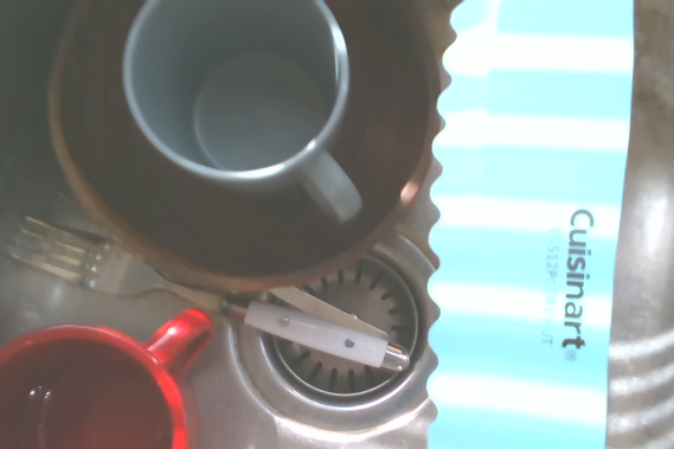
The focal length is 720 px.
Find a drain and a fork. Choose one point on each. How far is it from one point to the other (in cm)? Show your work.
Drain: at (370, 290), depth ≈ 40.4 cm
Fork: at (83, 257), depth ≈ 37.3 cm
Offset across the image ≈ 14.8 cm
Depth offset = 40.4 - 37.3 = 3.1 cm
Straight-line distance = √(offset across the image² + depth offset²) = √(14.8² + 3.1²) = 15.1 cm
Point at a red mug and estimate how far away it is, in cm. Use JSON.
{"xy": [98, 421], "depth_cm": 36.3}
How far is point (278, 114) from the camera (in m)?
0.369
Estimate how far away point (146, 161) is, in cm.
36.6
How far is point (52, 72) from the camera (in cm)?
34.4
